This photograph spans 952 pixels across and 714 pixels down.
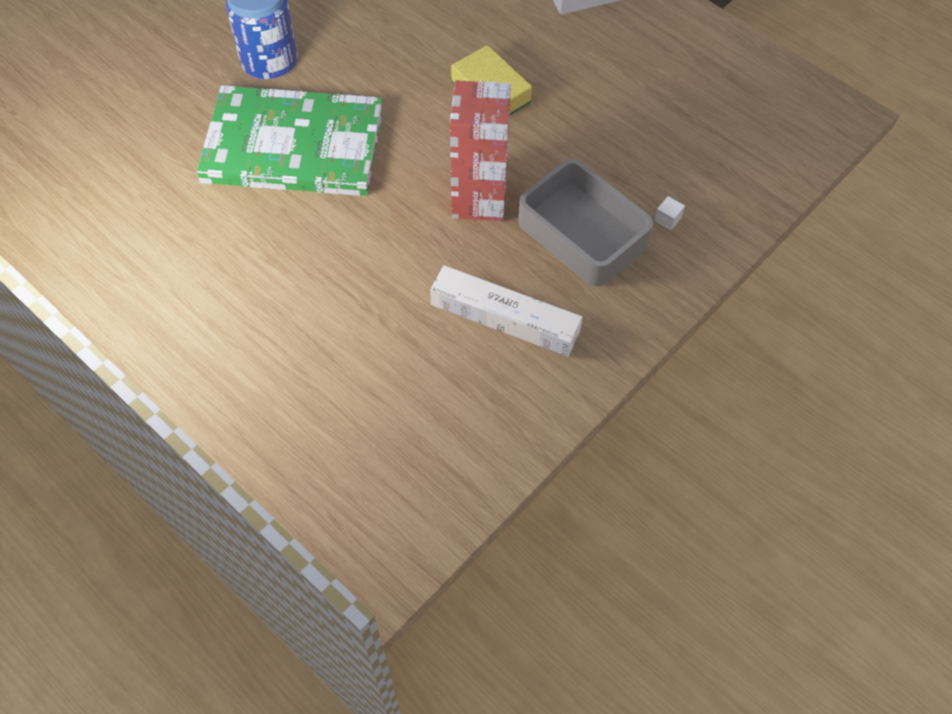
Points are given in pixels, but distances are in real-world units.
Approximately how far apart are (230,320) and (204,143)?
11.53 inches

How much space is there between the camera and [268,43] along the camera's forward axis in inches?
61.69

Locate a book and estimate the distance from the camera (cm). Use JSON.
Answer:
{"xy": [291, 140], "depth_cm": 154.3}

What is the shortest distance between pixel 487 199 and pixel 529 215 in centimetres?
6.2

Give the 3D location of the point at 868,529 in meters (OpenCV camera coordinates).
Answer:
(0.713, 0.313, 1.930)

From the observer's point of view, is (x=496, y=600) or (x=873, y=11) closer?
(x=496, y=600)

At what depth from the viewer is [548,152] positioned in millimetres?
1568

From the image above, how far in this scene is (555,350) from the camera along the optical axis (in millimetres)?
1397

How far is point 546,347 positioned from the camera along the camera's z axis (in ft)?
4.591

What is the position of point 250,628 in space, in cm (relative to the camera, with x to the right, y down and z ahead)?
(-38.8, 46.7, 183.2)

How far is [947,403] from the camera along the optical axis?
2058mm

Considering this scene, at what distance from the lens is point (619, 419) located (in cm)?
203.6

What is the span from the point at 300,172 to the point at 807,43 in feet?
5.036

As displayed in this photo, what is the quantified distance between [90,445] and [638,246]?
1.138 metres

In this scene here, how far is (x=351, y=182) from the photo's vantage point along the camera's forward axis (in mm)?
1506

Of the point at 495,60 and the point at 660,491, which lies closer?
the point at 495,60

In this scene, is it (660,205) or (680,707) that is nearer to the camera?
(660,205)

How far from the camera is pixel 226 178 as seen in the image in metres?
1.519
